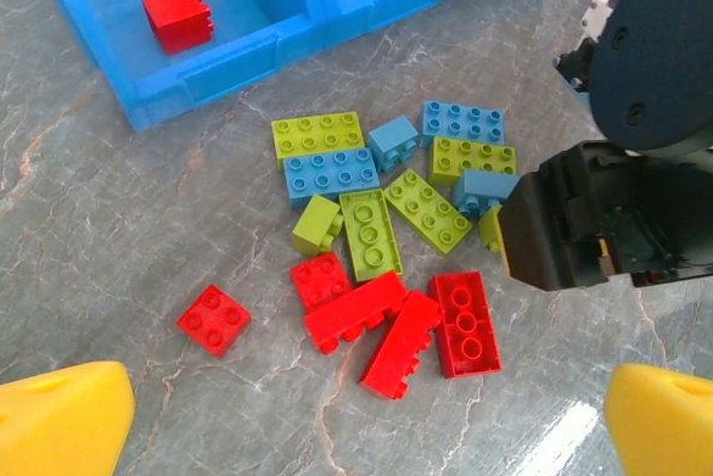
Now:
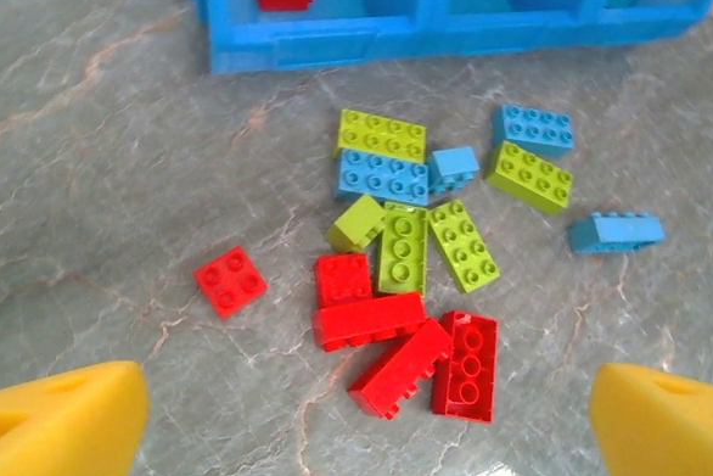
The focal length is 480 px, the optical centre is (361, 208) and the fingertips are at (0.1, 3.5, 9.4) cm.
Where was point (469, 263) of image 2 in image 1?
[438, 225]
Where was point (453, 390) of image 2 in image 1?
[455, 350]
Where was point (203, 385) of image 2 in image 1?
[220, 423]
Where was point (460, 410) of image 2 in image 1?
[468, 367]
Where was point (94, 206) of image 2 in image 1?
[67, 292]
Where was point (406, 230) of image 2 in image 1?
[368, 215]
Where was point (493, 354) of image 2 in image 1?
[484, 305]
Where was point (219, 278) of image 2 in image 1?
[201, 320]
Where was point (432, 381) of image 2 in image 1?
[436, 348]
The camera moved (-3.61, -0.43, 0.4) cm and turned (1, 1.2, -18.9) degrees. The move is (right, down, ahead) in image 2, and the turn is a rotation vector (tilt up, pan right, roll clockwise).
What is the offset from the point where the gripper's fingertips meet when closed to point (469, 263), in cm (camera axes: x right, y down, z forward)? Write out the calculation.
Match in image 1: (438, 225)
Lens distortion: small
Corrected for the turn = (438, 225) rotated by (-1, -1.2, 18.9) degrees = (417, 256)
Parallax in x = 417 - 469 = -52 px
Pixels from centre = 417 - 361 = 56 px
Depth = (focal length * move right - pixels from centre * move ahead) / parallax = (480 * (-3.61) - 56 * 0.4) / (-52) = (-1732.8 - 22.4) / (-52) = -1755.2 / (-52) = 33.8 cm
Right of the camera = (x - centre x) * depth / focal length = (469 - 361) * 33.8 / 480 = 7.6 cm
Down from the camera = (y - centre y) * depth / focal length = (263 - 208) * 33.8 / 480 = 3.9 cm
From the fingertips = (right, down, depth) - fingertips = (7.6, 3.9, 33.8) - (0.1, 3.5, 9.4) = (7.5, 0.4, 24.4) cm
Between the fingers? no
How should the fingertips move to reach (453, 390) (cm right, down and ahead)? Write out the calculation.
Match in image 1: (455, 350)
Lens distortion: small
Corrected for the turn = (455, 350) rotated by (-1, -1.2, 18.9) degrees = (393, 380)
Parallax in x = 393 - 453 = -60 px
Pixels from centre = 393 - 361 = 32 px
Depth = (focal length * move right - pixels from centre * move ahead) / parallax = (480 * (-3.61) - 32 * 0.4) / (-60) = (-1732.8 - 12.8) / (-60) = -1745.6 / (-60) = 29.1 cm
Right of the camera = (x - centre x) * depth / focal length = (453 - 361) * 29.1 / 480 = 5.6 cm
Down from the camera = (y - centre y) * depth / focal length = (390 - 208) * 29.1 / 480 = 11.0 cm
From the fingertips = (right, down, depth) - fingertips = (5.6, 11.0, 29.1) - (0.1, 3.5, 9.4) = (5.5, 7.5, 19.7) cm
Between the fingers? no
